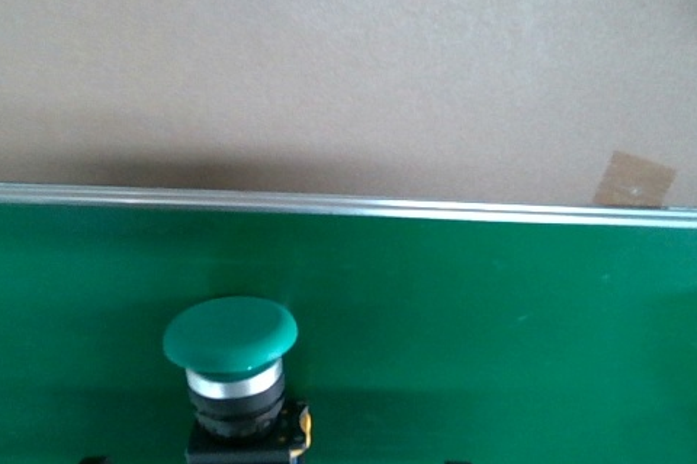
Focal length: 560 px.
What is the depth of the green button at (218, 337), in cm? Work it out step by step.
Real size ≈ 3.9 cm
Edges: (164, 337), (295, 337)
Apparent size = 295 − 164 = 131 px
Depth = focal length × real size / apparent size = 560 × 3.9 / 131 = 16.7 cm
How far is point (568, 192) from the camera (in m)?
0.238
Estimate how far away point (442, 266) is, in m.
0.175
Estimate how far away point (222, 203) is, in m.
0.169
